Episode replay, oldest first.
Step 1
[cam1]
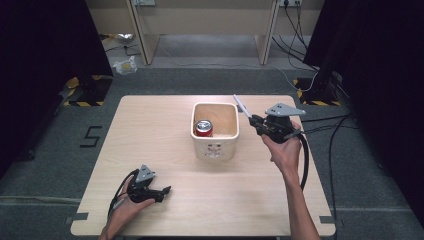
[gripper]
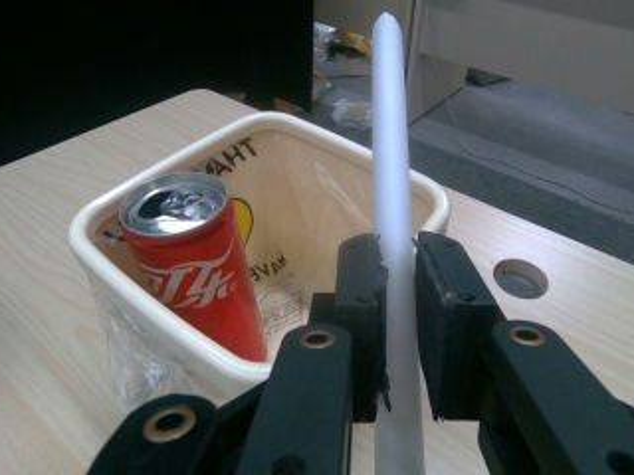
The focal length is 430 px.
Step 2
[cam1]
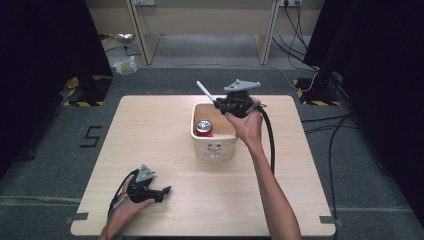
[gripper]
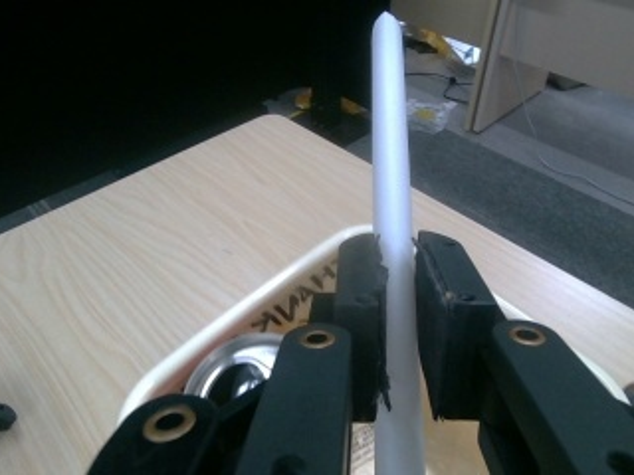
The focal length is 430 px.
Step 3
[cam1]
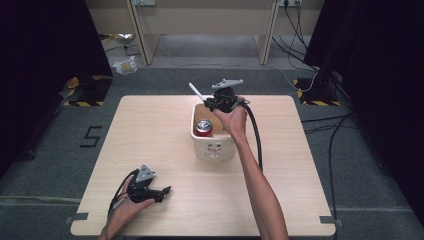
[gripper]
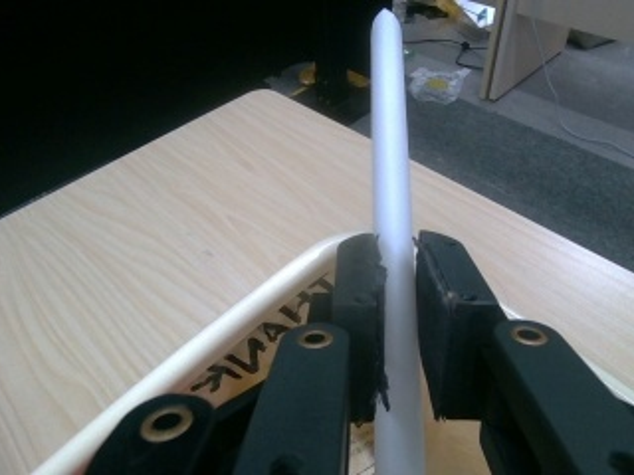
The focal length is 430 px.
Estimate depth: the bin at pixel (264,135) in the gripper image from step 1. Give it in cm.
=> 30.4 centimetres.
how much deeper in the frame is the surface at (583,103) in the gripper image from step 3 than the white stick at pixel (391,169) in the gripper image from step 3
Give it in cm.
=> 140.6 centimetres.
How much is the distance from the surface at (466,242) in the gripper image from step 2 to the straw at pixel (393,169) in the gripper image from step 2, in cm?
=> 33.5 centimetres.
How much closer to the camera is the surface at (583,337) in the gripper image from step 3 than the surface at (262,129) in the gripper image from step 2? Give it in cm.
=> 30.6 centimetres.
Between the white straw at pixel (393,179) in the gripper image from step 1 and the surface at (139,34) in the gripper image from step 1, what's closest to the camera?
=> The white straw at pixel (393,179) in the gripper image from step 1.
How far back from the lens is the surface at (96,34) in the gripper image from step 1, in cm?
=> 105.1 centimetres.
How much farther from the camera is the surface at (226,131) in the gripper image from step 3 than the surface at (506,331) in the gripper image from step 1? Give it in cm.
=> 41.8 centimetres.
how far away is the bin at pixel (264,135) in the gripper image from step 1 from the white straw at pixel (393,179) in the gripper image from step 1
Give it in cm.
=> 21.0 centimetres.
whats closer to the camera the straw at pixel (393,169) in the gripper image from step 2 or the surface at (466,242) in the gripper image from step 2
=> The straw at pixel (393,169) in the gripper image from step 2.
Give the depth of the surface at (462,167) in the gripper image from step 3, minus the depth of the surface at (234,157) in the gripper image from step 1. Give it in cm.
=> 105.7 centimetres.
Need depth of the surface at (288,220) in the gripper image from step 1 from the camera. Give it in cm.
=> 34.7 centimetres.
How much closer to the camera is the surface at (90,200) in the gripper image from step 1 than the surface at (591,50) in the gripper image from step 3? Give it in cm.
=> 127.4 centimetres.
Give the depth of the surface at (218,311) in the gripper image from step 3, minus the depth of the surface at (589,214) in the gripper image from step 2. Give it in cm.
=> -101.0 centimetres.
